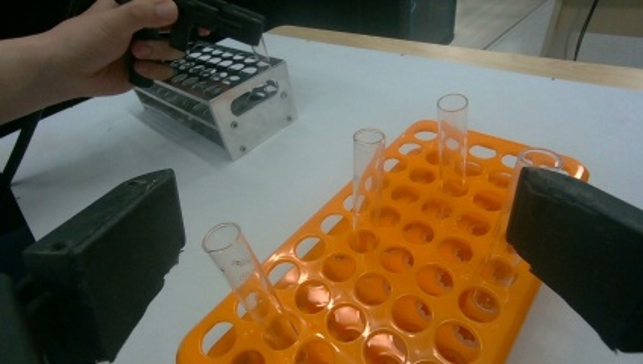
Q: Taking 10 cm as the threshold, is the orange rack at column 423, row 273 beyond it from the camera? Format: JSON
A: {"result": true}
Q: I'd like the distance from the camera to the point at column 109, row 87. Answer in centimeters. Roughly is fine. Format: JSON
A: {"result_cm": 34}
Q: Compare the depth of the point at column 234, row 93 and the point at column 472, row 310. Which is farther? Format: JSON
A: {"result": "point at column 234, row 93"}
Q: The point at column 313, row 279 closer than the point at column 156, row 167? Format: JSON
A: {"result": true}
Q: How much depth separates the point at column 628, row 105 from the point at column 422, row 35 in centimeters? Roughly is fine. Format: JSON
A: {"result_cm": 141}
